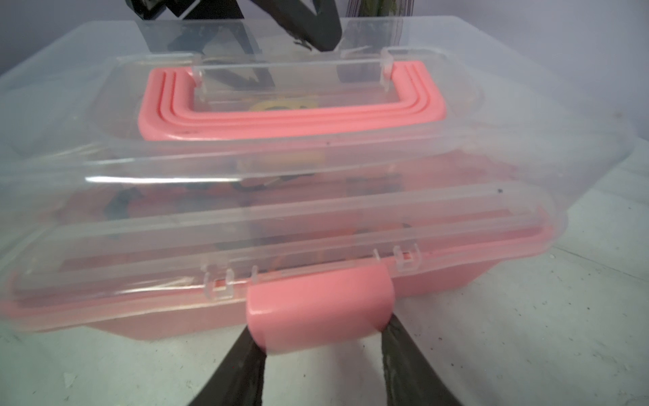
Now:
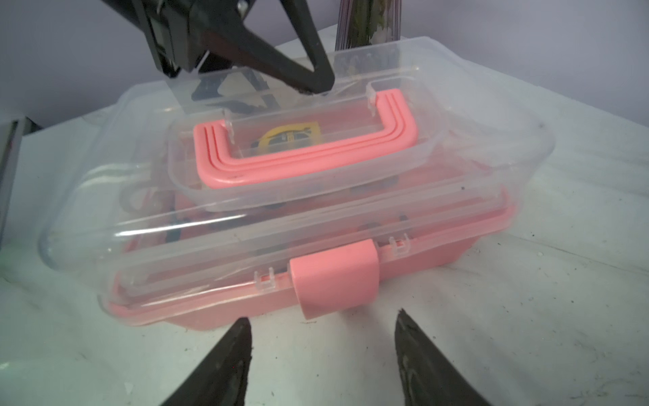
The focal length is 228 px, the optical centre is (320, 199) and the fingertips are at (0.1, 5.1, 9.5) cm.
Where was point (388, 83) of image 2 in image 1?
[409, 53]
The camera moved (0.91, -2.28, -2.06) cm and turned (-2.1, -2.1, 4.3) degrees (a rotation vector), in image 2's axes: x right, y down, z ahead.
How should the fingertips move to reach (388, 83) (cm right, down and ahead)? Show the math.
Same point in image 1: (409, 53)
Lens distortion: small
Without the rotation = (409, 53) rotated by (2.1, 2.1, -4.3) degrees = (409, 32)
Shift in y = 32 - 83 = -51 px
Pixels from centre = 32 - 199 = -167 px
Depth = (focal length * move down - pixels from centre * move ahead) / shift = (228 * (-2.28) - (-167) * (-2.06)) / (-51) = (-519.84 - 344.02) / (-51) = -863.86 / (-51) = 16.9 cm
Right of the camera ≈ 5.1 cm
Down from the camera ≈ -8.0 cm
Offset = (right, down, depth) - fingertips = (5.1, -8.0, 16.9) - (0.1, 5.1, 9.5) = (5.0, -13.1, 7.4) cm
Would the fingertips close on that exact spot? no
